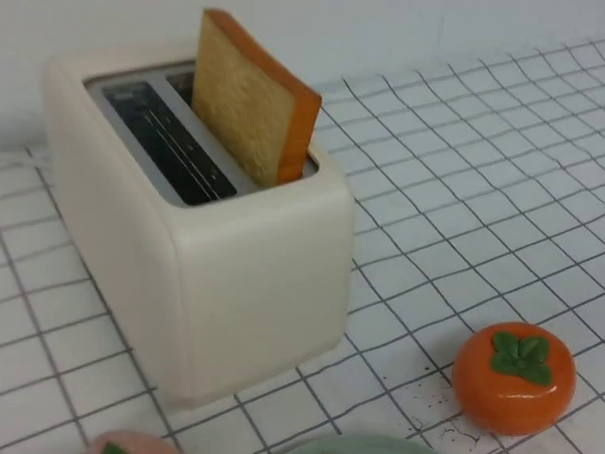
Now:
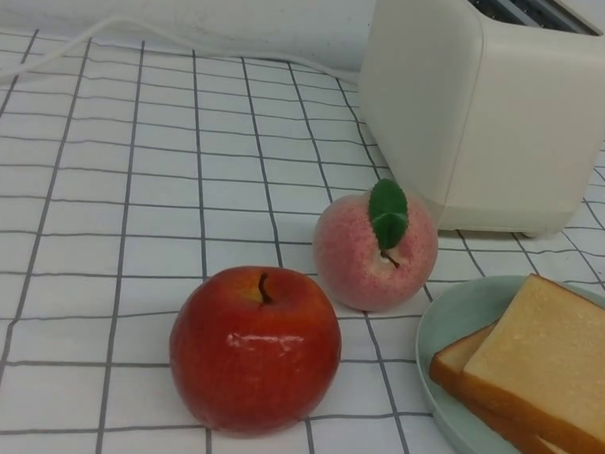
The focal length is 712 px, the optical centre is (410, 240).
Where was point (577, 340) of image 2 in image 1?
out of view
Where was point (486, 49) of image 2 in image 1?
[181, 248]
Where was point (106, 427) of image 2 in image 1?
out of view
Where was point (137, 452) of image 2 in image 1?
out of view
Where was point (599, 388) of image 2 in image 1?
out of view
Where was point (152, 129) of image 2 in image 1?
out of view
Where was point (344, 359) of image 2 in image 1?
out of view
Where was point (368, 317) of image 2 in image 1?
out of view
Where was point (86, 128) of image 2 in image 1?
out of view
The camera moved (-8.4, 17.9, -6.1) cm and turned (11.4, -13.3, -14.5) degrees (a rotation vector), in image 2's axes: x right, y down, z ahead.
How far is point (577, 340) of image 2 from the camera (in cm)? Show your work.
In image 1: out of view, so can't triangulate
Depth by eye: about 41.1 cm
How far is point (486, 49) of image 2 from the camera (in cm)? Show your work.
In image 1: (181, 248)
Lens distortion: small
Corrected for the turn = (181, 248) rotated by (-11.4, 13.3, 14.5) degrees = (338, 351)
Disparity in y = 351 - 49 = 302 px
Pixels from centre = 351 - 240 = 111 px
Depth = (focal length * move down - pixels from centre * move ahead) / disparity = (712 * 17.9 - 111 * (-6.1)) / 302 = (12744.8 - (-677.1)) / 302 = 13421.9 / 302 = 44.4 cm
